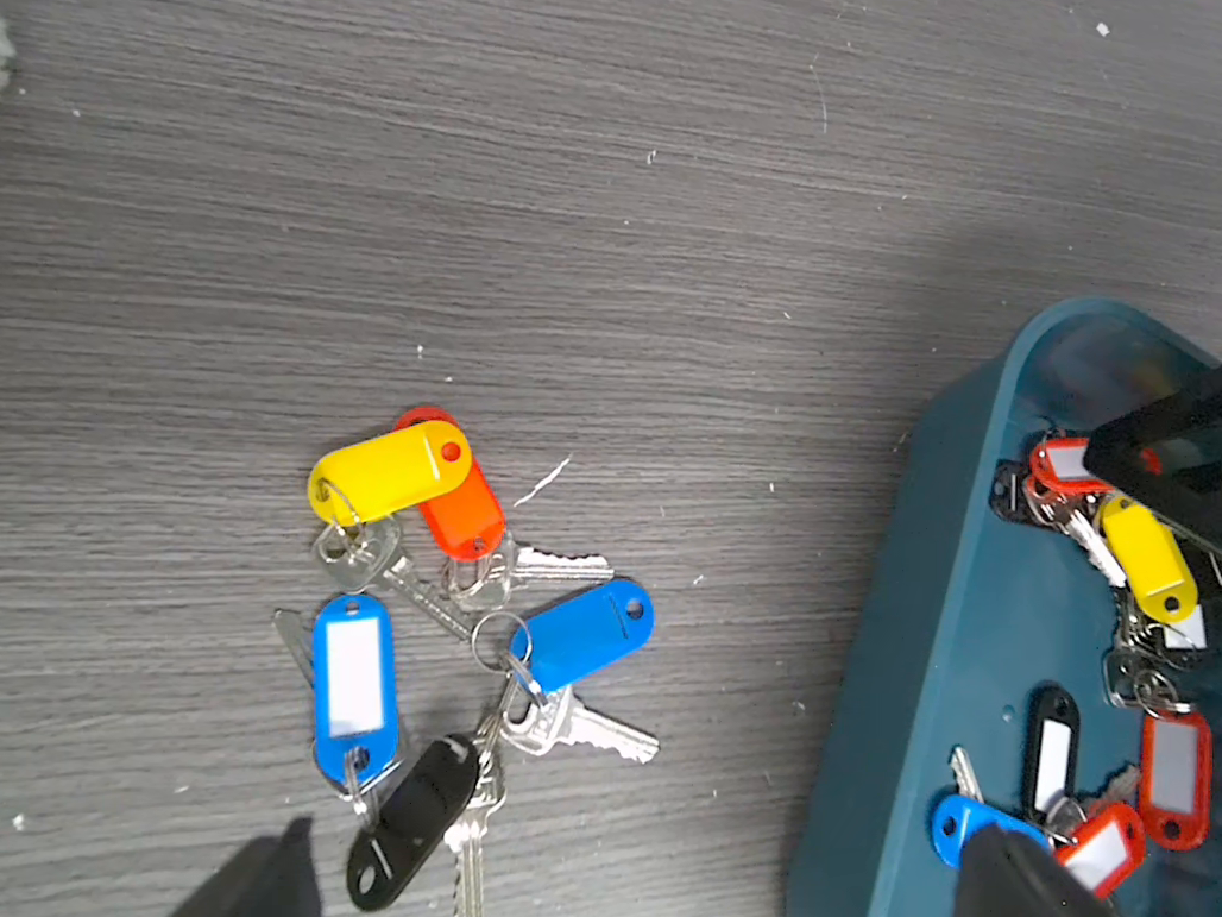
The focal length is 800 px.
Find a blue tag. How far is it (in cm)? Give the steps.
Pixel: (573, 639)
Edge pixels: (527, 662), (651, 603)
Span in pixels = √((651 - 527)² + (662 - 603)²) = 137 px
Real span ≈ 4.4 cm
Depth = focal length · real span / span in pixels = 800 · 4.4 / 137 = 25.7 cm
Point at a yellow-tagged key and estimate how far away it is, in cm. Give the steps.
Pixel: (383, 475)
Edge pixels: (311, 500), (469, 446)
Span in pixels = √((469 - 311)² + (500 - 446)²) = 167 px
Real span ≈ 5.0 cm
Depth = focal length · real span / span in pixels = 800 · 5.0 / 167 = 24.0 cm
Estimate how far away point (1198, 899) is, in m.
0.281
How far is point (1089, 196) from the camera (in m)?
0.373
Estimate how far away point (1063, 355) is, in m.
0.285
